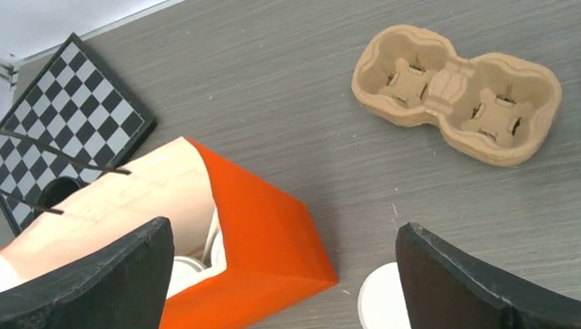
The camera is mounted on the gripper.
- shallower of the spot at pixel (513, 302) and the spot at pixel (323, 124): The spot at pixel (513, 302).
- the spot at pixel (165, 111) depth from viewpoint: 28.1 inches.
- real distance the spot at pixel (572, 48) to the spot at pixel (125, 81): 26.5 inches.
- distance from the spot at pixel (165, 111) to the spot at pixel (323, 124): 11.0 inches.
